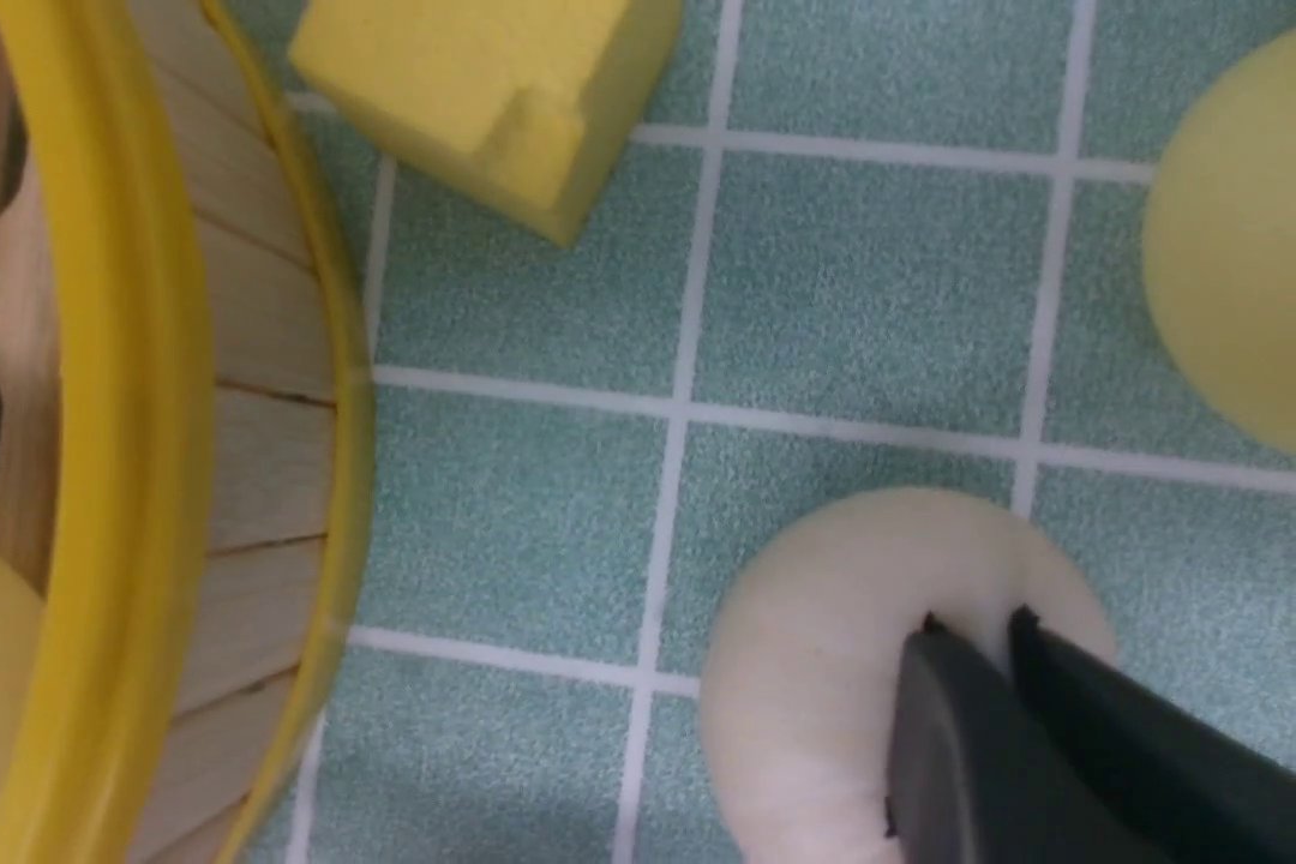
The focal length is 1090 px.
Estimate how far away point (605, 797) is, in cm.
15.6
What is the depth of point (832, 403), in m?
0.15
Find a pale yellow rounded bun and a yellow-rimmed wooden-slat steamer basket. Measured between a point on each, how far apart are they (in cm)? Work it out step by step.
Pale yellow rounded bun: pixel (909, 553), depth ≈ 12.1 cm
Yellow-rimmed wooden-slat steamer basket: pixel (66, 382), depth ≈ 9.8 cm
Offset across the image ≈ 8.5 cm
Depth offset = 12.1 − 9.8 = 2.3 cm
Straight-line distance = √(offset across the image² + depth offset²) = √(8.5² + 2.3²) = 8.8 cm
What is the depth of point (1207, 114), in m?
0.13
